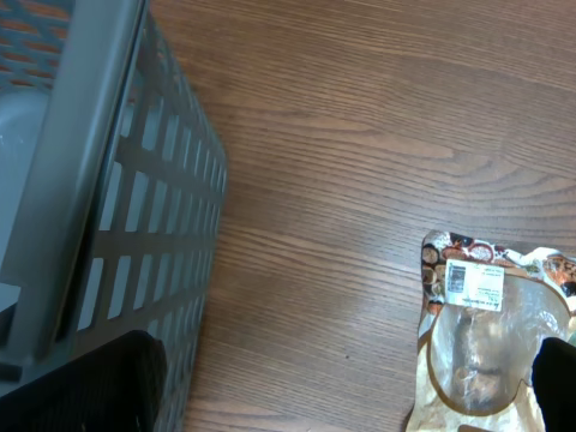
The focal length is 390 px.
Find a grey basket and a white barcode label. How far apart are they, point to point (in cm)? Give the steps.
Grey basket: pixel (95, 161), depth: about 10.6 cm
White barcode label: pixel (473, 280), depth: about 34.0 cm
Gap in the image plane: about 19.3 cm
Depth gap = 34.0 - 10.6 = 23.4 cm
Straight-line distance = sqrt(gap in the image plane^2 + depth gap^2) = sqrt(19.3^2 + 23.4^2) = 30.3 cm
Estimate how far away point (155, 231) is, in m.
0.19
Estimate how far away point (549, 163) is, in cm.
38.6
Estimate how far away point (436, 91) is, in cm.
39.0
